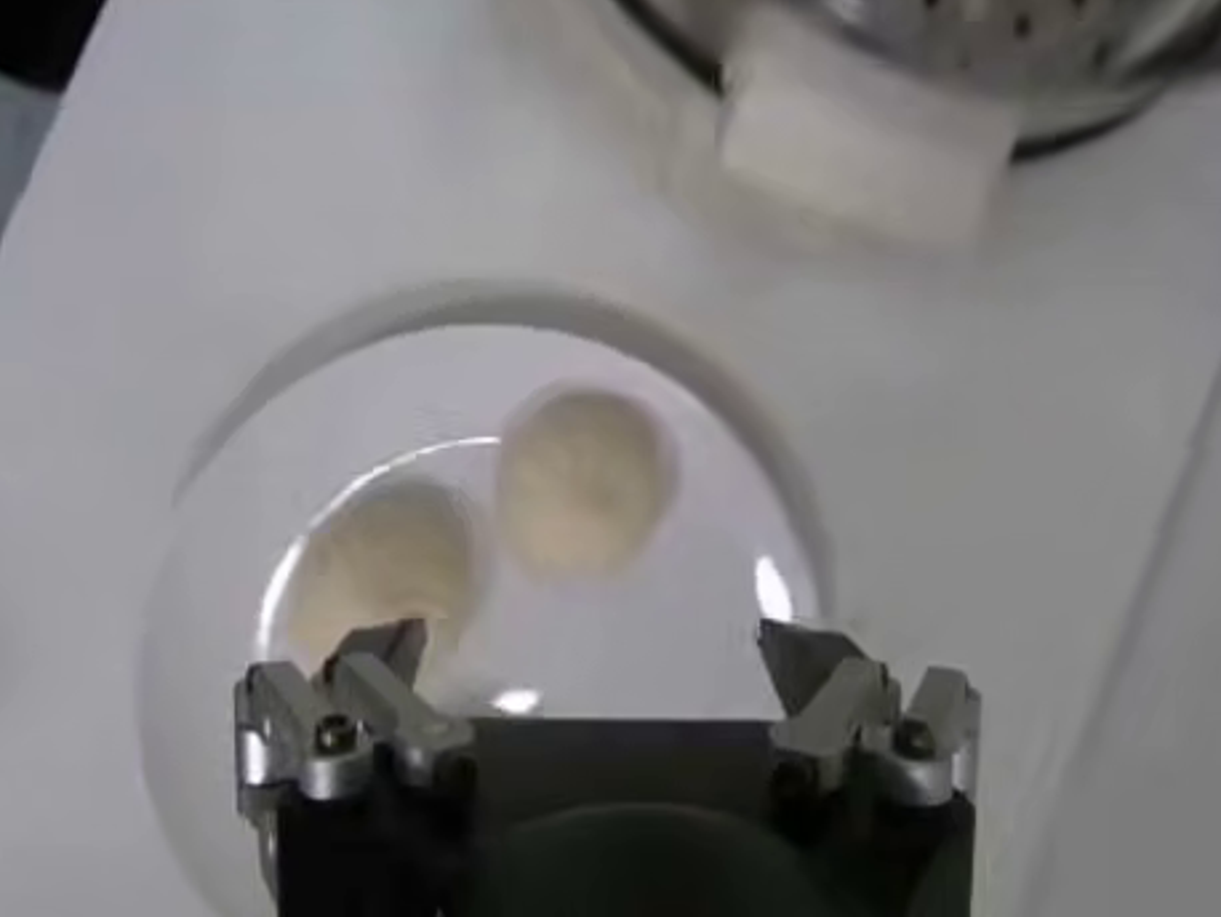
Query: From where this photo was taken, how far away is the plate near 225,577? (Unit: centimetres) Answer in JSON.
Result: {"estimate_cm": 37.0}
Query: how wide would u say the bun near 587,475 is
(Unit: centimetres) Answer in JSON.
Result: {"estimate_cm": 8.0}
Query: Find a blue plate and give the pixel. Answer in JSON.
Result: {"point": null}
